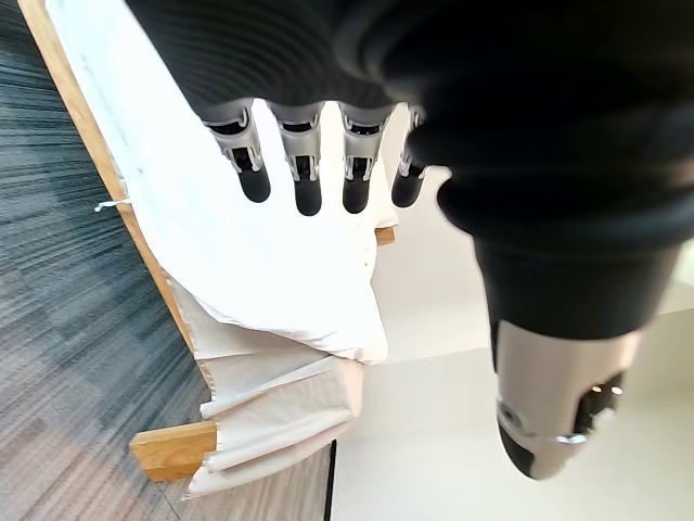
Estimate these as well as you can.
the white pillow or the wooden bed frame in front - the white pillow
